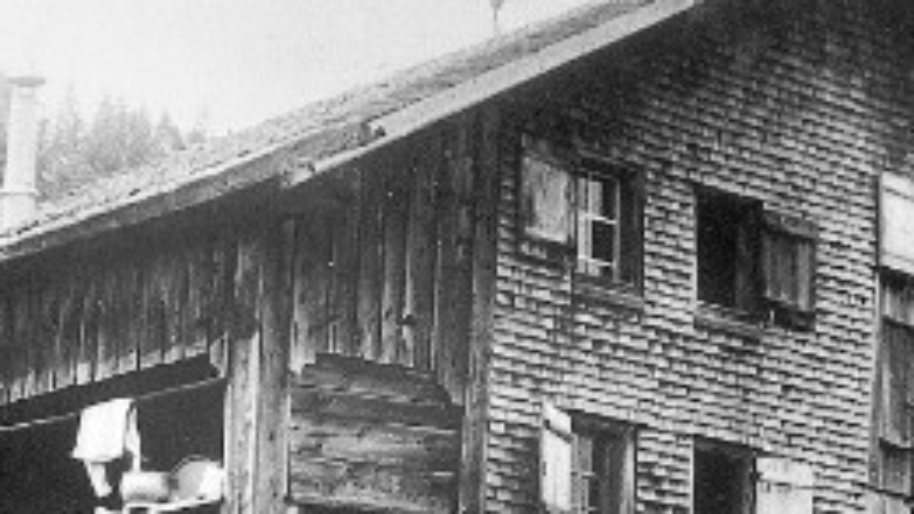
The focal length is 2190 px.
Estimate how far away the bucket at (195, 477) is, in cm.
1460.5
